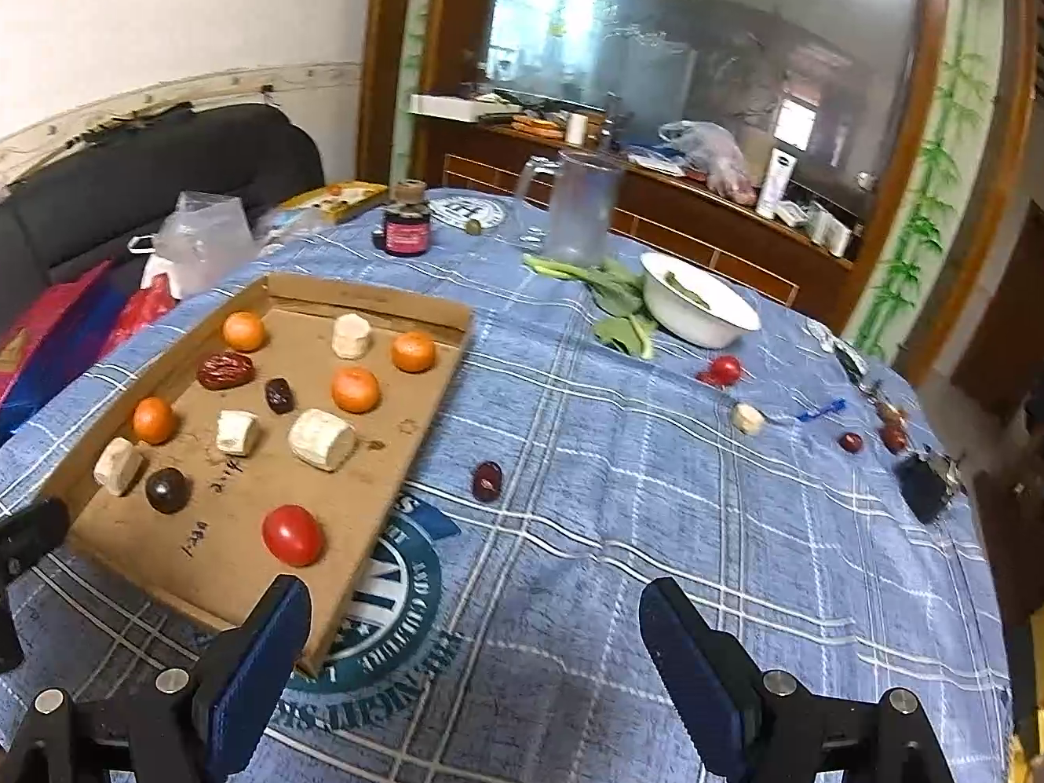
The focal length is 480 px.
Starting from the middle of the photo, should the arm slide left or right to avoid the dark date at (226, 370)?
Right
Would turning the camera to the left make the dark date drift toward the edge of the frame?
No
